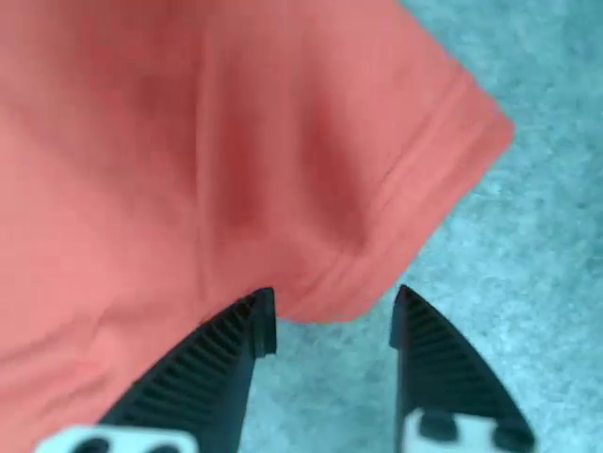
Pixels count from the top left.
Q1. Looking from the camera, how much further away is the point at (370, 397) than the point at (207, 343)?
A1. approx. 0.082m

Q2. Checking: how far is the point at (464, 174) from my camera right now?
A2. approx. 0.155m

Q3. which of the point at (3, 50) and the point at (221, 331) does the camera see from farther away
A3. the point at (3, 50)

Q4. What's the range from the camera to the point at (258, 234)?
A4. approx. 0.154m

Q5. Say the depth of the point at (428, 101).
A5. approx. 0.149m

